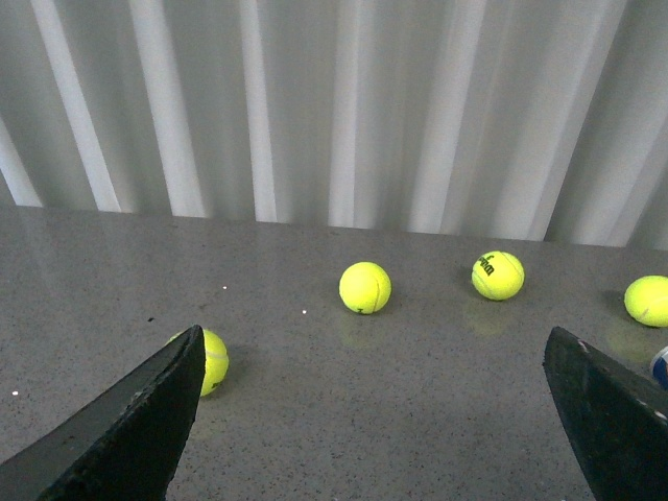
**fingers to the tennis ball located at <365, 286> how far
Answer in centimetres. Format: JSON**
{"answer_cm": 42}

